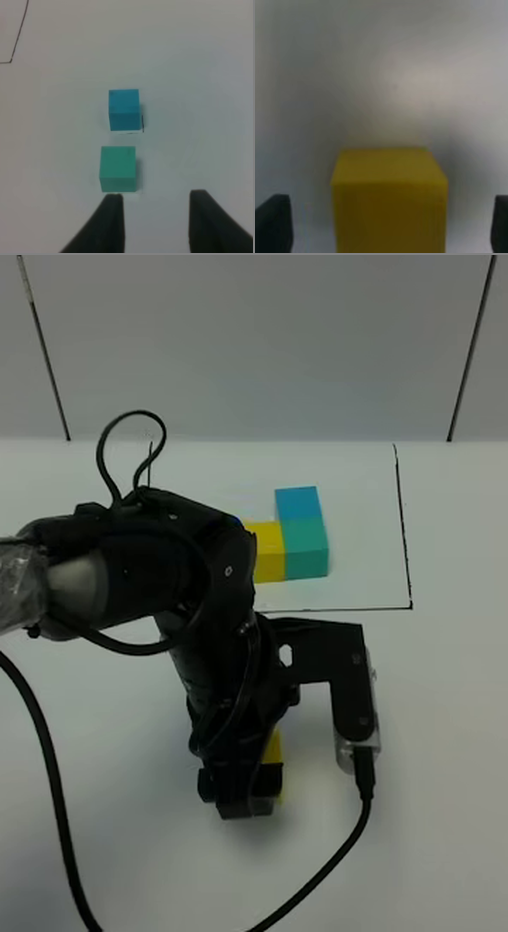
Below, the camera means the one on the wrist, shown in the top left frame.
The fingertips would draw level with the teal-green cube near (118, 168) after a forward move of 0.216 metres.
From the end effector fingertips to the sky-blue cube near (124, 109) it is 0.295 metres.
I need to move sideways to line up with the teal-green cube near (118, 168), and the move is 0.024 metres left.
